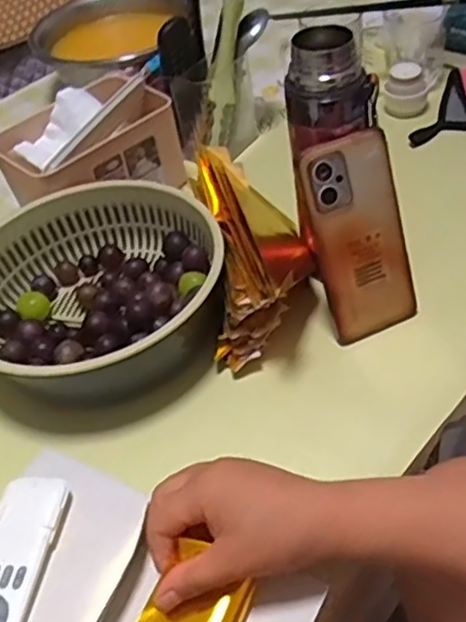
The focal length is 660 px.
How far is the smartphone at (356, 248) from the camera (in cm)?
52.0
